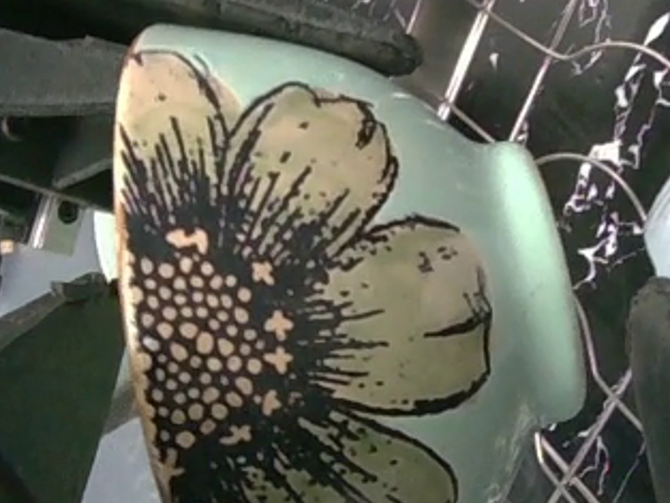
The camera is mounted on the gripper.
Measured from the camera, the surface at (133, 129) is 13.2 cm away.
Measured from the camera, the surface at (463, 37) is 39.8 cm away.
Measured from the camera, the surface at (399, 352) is 12.9 cm away.
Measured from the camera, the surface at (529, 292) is 13.4 cm away.
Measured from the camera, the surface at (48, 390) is 12.4 cm away.
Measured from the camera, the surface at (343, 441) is 12.7 cm away.
